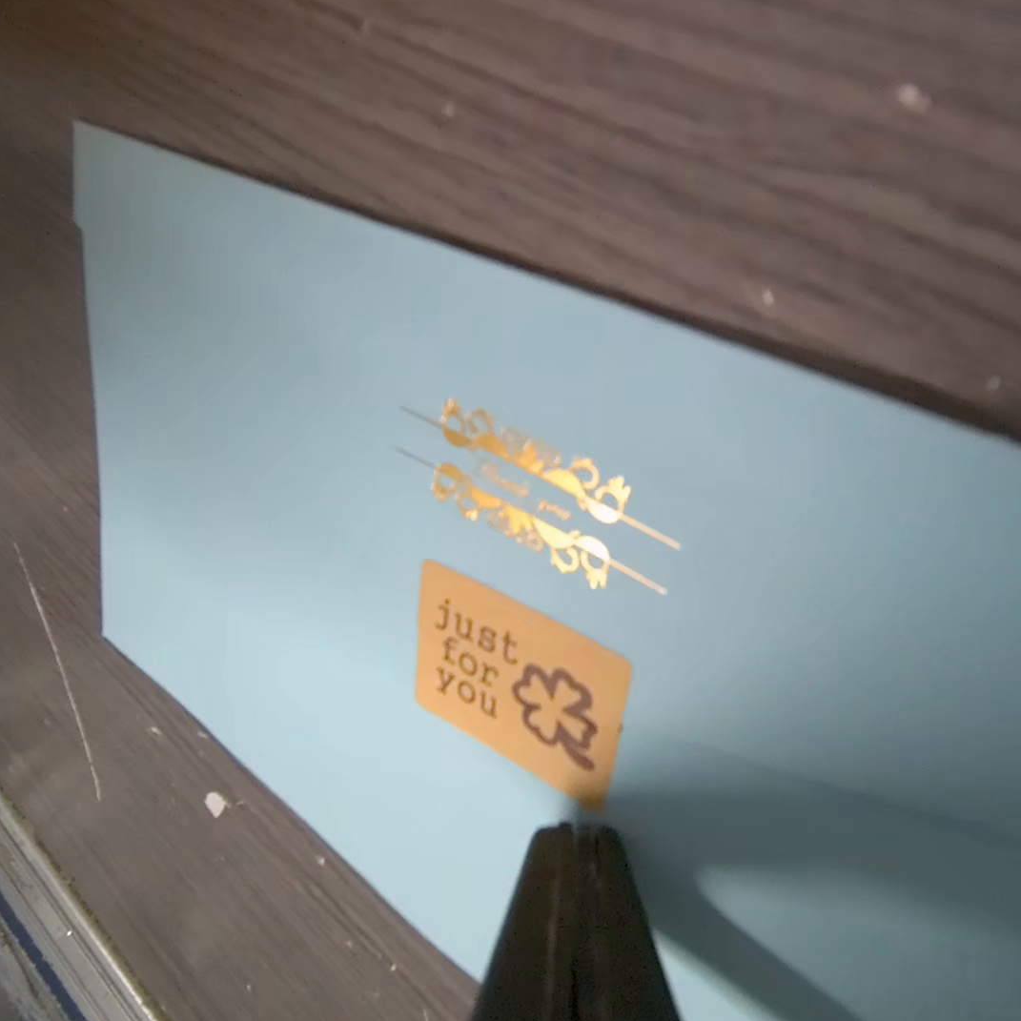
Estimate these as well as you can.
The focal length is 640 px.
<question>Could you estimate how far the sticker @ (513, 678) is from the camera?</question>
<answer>9.0 cm</answer>
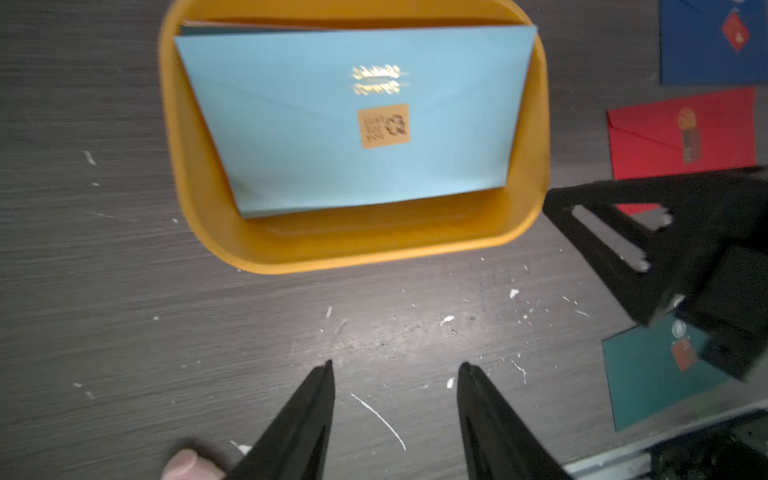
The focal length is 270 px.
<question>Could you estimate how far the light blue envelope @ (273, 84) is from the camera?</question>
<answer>15.6 cm</answer>
